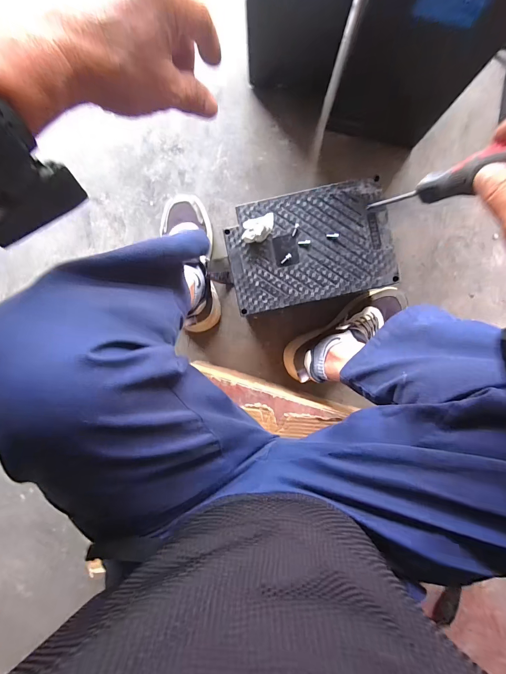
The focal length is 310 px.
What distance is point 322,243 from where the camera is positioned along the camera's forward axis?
1.619ft

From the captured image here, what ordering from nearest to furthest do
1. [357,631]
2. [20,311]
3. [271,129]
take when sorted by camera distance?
1. [357,631]
2. [20,311]
3. [271,129]

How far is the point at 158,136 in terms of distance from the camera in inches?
25.12

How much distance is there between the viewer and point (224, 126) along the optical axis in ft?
2.074

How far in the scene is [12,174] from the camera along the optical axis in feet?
0.588

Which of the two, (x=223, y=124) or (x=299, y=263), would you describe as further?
(x=223, y=124)

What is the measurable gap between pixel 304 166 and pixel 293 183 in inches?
1.68

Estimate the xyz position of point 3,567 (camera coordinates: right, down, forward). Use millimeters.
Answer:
(-559, 518, 688)

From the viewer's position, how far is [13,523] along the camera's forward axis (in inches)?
26.92

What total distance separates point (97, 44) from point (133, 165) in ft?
1.763

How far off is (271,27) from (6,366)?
65.6 centimetres

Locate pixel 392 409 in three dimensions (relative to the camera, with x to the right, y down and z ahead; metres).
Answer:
(0.176, 0.091, 0.385)

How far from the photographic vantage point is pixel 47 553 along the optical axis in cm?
70.9

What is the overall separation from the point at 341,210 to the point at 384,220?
0.226 ft

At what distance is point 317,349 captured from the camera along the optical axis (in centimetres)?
55.9

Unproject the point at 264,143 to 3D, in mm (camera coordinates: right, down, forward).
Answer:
(24, -398, 629)

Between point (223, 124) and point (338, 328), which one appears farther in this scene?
point (223, 124)

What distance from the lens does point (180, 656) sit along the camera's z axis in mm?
153

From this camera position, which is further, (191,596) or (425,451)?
(425,451)

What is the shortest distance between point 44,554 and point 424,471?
2.787 ft

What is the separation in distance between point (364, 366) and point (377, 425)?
0.347ft

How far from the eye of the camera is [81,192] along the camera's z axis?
228mm

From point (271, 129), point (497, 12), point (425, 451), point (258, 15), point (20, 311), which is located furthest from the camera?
point (271, 129)
